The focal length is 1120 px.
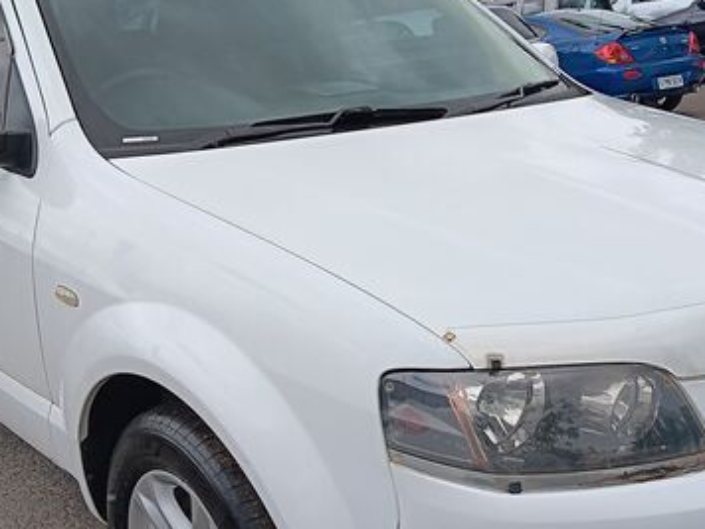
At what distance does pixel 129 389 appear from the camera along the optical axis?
2.49m

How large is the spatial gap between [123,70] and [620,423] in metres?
1.62

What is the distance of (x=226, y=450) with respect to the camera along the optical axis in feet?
7.00

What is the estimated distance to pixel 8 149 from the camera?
273cm

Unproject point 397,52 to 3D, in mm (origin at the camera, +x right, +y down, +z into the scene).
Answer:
(129, -611, 3249)

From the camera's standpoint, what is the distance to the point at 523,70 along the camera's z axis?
343 cm

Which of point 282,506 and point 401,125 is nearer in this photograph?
point 282,506

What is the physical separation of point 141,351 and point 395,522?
68 cm

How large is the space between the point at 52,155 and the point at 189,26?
596 mm

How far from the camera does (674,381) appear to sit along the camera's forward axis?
1.84m

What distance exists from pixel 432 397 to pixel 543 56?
2.16 meters

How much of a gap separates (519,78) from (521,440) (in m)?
1.77

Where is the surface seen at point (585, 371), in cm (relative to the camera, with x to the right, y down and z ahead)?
(38, 18, 183)

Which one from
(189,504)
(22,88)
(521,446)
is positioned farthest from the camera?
(22,88)

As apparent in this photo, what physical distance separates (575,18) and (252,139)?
10.3m

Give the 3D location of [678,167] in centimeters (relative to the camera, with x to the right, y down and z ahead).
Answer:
(76, -22, 258)

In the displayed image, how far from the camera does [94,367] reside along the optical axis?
2.43m

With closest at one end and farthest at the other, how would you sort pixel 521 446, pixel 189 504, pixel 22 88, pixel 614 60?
pixel 521 446, pixel 189 504, pixel 22 88, pixel 614 60

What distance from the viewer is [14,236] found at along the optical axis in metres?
2.75

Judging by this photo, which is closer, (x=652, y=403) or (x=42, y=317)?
(x=652, y=403)

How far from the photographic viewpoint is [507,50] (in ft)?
11.6

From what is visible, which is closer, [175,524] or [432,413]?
[432,413]

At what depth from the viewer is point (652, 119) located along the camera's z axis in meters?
3.18
